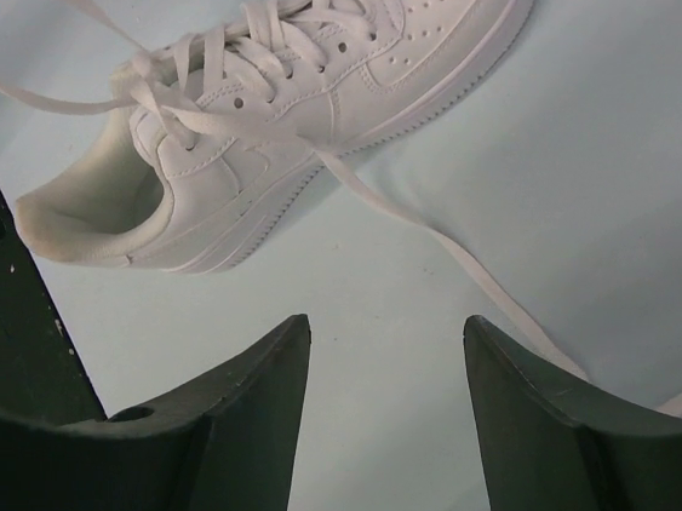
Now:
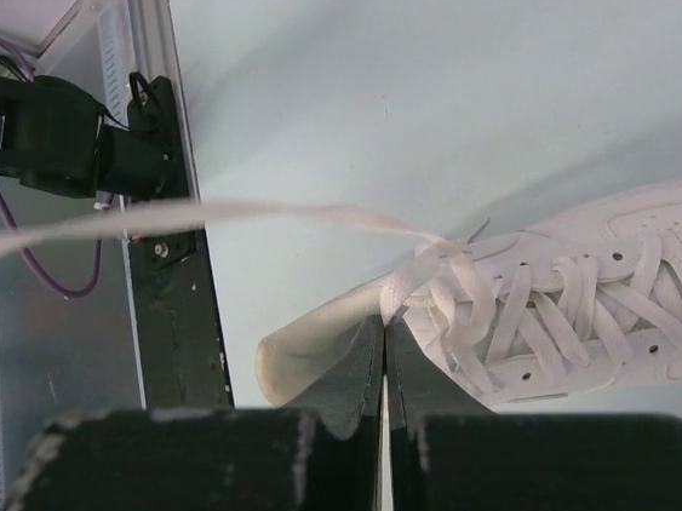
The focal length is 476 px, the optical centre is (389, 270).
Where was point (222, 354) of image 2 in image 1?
[57, 321]
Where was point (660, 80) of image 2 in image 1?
out of view
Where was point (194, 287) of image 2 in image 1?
[12, 268]
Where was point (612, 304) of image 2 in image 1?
[299, 25]
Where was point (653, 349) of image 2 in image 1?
[342, 47]
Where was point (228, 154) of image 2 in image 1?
[11, 125]
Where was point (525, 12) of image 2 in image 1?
out of view
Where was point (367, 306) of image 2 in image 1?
[119, 140]
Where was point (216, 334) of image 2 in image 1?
[46, 304]
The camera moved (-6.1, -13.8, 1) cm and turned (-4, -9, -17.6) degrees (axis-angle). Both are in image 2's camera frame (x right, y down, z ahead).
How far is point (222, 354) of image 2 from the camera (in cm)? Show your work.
In image 1: (57, 321)
Lens distortion: small
Without the rotation = (57, 321) rotated by (4, 9, 17.6) degrees = (161, 202)
Disparity in y = 202 - 354 = -152 px
Pixels from centre = 202 - 270 = -68 px
Depth = (focal length * move down - pixels from centre * move ahead) / disparity = (476 * (-13.8) - (-68) * 1) / (-152) = (-6568.8 - (-68)) / (-152) = -6500.8 / (-152) = 42.8 cm
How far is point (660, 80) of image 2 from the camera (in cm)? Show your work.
In image 1: out of view, so can't triangulate
Depth: about 25.5 cm
